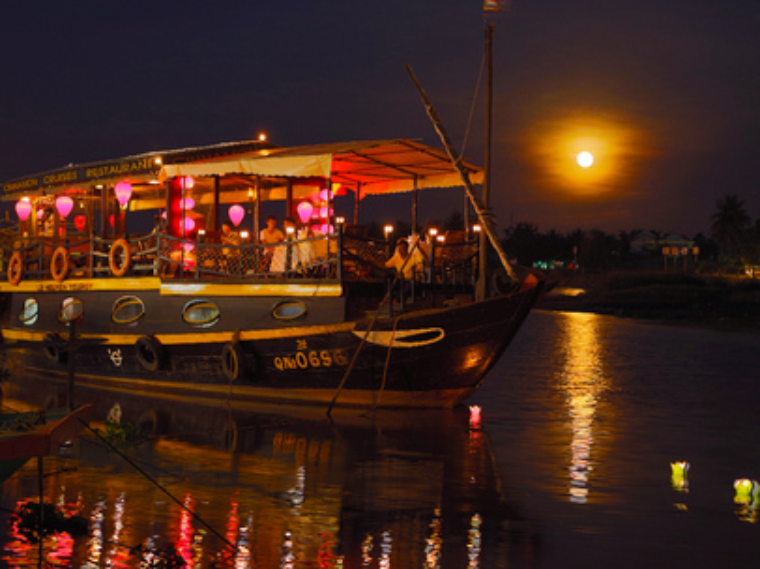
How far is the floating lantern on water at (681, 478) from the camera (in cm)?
1048.4
